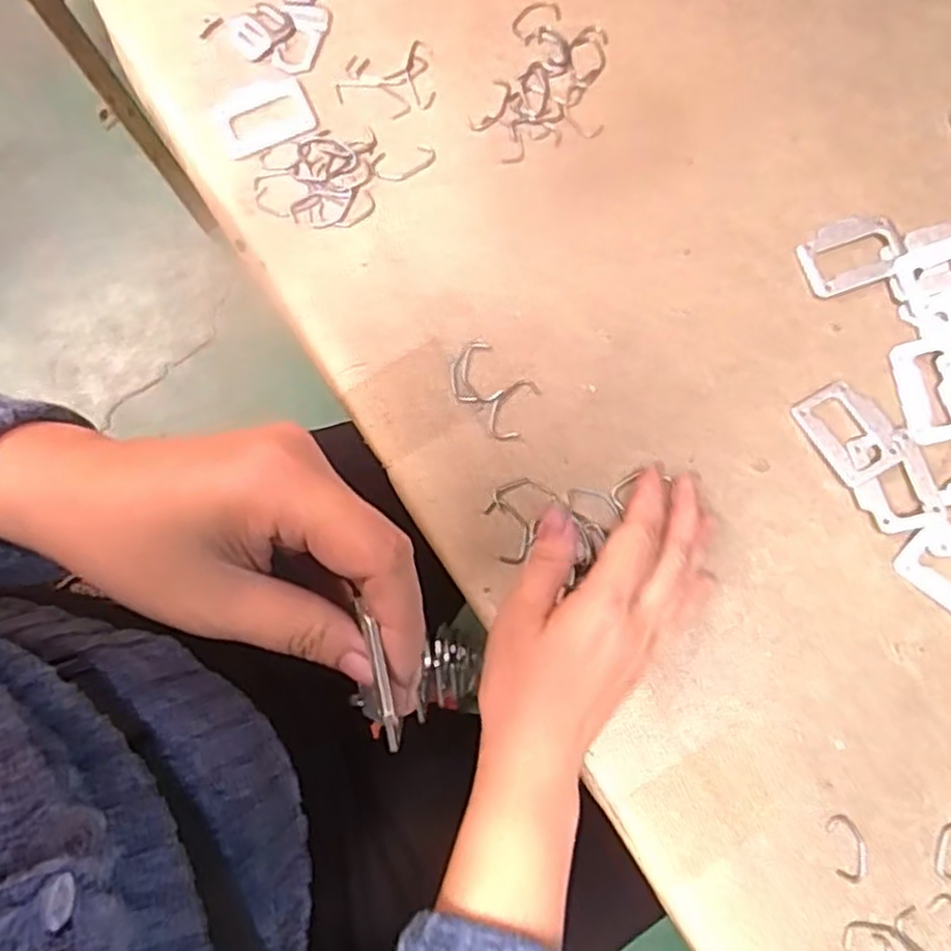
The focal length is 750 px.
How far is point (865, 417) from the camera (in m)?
0.38
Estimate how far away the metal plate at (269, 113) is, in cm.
41.8
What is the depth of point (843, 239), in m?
0.39
